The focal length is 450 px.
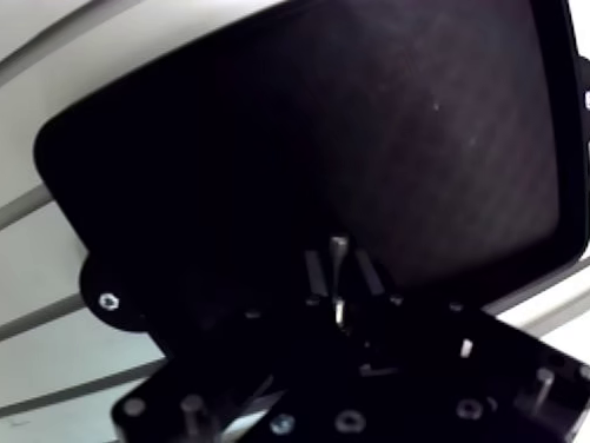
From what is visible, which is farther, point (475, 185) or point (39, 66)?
point (475, 185)

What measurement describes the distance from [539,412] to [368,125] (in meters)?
0.11

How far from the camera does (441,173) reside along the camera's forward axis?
0.558 ft

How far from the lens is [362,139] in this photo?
159mm

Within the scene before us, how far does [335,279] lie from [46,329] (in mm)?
137

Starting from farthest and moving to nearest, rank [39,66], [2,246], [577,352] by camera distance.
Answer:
[577,352], [2,246], [39,66]

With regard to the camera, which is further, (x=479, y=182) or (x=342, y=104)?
(x=479, y=182)

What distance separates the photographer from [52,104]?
0.14m

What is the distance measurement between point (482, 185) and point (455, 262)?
3.6 cm

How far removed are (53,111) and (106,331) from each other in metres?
0.10

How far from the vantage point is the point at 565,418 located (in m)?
0.09

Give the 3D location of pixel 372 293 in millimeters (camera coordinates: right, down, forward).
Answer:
(26, 24, 148)

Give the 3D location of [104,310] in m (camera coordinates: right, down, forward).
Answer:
(-0.079, 0.037, 0.174)

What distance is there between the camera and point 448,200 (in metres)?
0.18

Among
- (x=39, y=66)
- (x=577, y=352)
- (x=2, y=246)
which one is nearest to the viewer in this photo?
(x=39, y=66)

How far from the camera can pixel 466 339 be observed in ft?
0.41

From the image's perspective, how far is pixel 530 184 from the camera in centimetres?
17.9

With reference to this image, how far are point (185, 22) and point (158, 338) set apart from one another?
12.3 centimetres

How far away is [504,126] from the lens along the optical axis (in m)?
0.17

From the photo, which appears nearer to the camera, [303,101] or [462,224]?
[303,101]

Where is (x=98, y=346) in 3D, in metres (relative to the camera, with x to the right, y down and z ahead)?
(-0.092, 0.060, 0.194)

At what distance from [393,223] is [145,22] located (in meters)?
0.12

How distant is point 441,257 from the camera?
0.19m
